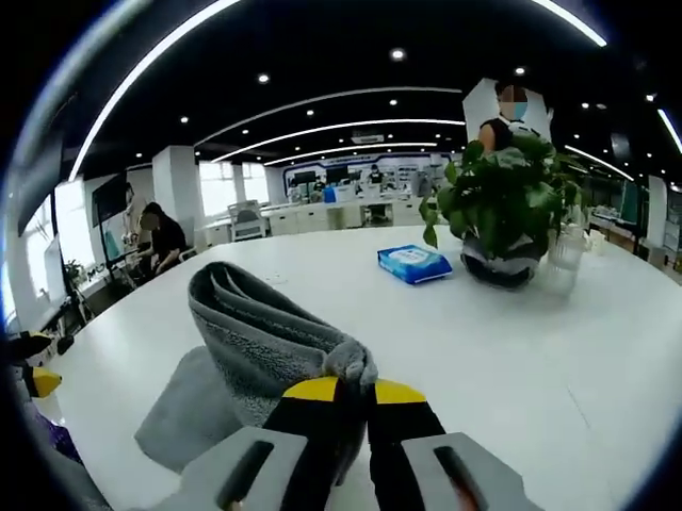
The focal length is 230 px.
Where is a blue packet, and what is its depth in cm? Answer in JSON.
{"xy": [412, 262], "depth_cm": 45.6}
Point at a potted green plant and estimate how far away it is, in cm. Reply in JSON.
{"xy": [506, 208], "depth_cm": 28.8}
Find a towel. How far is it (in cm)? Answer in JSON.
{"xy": [250, 341], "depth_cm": 13.1}
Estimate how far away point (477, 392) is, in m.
0.182
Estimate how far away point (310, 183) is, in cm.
518.5
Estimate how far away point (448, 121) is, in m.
3.841
